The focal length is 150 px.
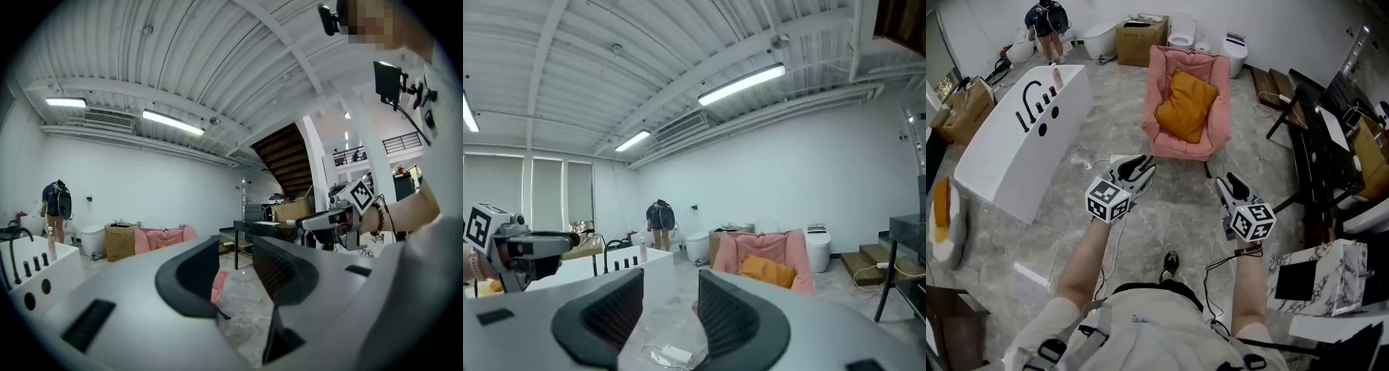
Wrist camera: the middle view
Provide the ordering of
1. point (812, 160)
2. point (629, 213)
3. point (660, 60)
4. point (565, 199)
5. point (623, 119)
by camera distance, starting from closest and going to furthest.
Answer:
point (660, 60) < point (812, 160) < point (623, 119) < point (565, 199) < point (629, 213)

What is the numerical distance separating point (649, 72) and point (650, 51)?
13.99 inches

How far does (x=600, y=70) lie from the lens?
1.545 m

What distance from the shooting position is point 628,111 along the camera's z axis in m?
2.534

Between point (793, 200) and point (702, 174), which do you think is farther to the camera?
point (702, 174)

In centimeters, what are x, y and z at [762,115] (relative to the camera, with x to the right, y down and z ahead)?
(117.1, -120.6, 251.5)

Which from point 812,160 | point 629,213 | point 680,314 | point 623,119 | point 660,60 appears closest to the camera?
point 680,314

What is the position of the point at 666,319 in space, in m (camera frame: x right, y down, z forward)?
(-0.233, 1.278, 1.170)

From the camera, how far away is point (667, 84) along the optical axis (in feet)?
6.847

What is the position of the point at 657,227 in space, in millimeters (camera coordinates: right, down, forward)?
(-732, 846, 3023)

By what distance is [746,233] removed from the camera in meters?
1.233

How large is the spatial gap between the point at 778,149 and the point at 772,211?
1.131m

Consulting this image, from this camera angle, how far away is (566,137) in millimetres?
2859

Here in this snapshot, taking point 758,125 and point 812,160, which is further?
point 758,125

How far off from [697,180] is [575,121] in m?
2.932

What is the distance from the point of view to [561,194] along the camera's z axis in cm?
316.4

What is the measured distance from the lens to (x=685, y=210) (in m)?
3.863

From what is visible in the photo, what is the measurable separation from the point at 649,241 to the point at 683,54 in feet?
13.549

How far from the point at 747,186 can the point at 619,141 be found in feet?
10.177

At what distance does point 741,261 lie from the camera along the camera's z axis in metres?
1.105

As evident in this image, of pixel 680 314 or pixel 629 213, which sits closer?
pixel 680 314

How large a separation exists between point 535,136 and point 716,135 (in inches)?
163.78

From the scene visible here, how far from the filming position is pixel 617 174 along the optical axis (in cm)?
452.9
